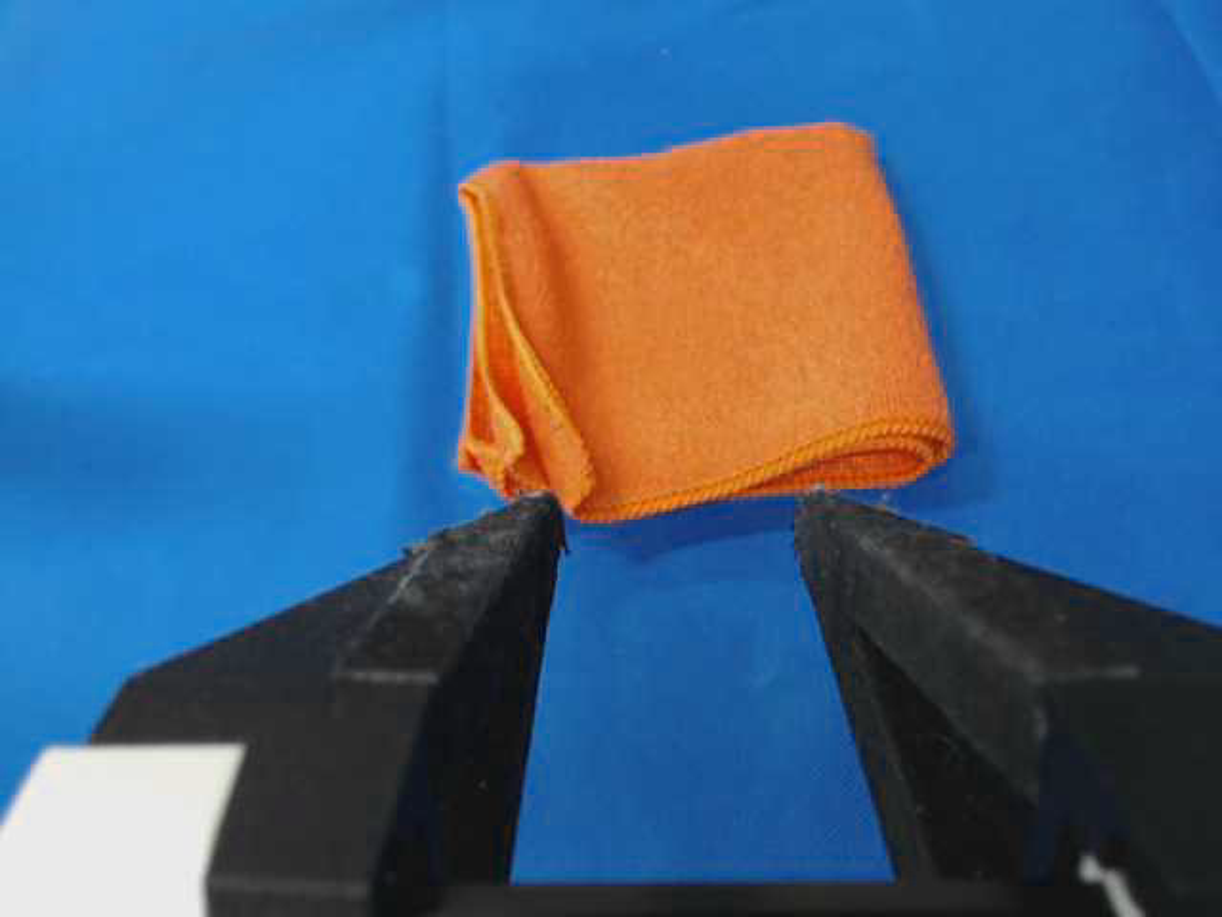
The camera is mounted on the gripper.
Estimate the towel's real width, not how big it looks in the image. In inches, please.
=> 5.4
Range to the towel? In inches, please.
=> 15.2
